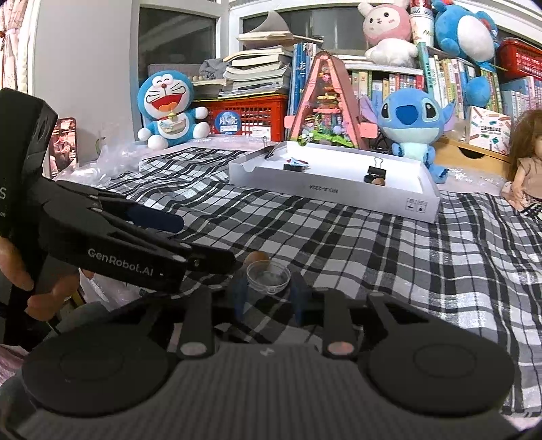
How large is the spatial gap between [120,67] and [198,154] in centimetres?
39.5

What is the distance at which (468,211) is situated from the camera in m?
0.272

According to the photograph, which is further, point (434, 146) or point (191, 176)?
point (434, 146)

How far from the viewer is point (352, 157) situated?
48.9cm

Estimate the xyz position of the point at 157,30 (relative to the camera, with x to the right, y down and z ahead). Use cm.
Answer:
(-37.2, -62.5, 61.7)

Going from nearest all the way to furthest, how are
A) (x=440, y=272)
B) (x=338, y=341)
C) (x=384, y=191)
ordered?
(x=338, y=341) < (x=440, y=272) < (x=384, y=191)

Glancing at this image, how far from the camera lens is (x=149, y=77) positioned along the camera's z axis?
2.173 feet

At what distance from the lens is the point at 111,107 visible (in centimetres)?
57.3

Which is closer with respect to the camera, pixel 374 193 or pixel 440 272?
pixel 440 272

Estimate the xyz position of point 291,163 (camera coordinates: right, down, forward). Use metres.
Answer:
(0.041, -0.094, 0.449)

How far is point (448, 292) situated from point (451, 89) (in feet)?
1.883

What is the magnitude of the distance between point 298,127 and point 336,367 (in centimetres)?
55.6

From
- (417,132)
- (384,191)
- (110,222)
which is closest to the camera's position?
(110,222)

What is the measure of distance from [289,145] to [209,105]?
36.0cm

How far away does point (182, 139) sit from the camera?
713mm

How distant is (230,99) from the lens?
0.688 meters

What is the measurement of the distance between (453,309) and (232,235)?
21.4cm

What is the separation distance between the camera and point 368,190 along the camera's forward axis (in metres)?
0.294

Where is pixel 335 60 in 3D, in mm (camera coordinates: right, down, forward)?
(143, -331, 452)

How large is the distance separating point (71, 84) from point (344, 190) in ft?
2.313

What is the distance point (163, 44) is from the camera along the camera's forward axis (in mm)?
660

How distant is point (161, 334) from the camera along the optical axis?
0.223 ft

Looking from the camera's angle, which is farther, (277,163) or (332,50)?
(332,50)
